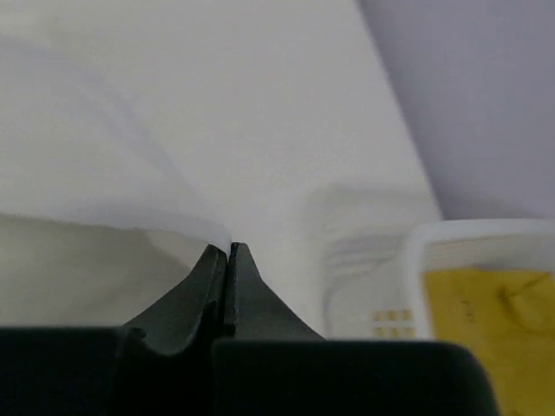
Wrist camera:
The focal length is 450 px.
Does pixel column 73, row 172 or pixel column 549, row 249 sit farther from the camera?
=> Pixel column 549, row 249
Does pixel column 192, row 123 or pixel column 299, row 47 sit farther from the camera?
=> Pixel column 299, row 47
Does pixel column 403, row 267 or pixel column 322, row 296 sit farther from the camera?
=> Pixel column 322, row 296
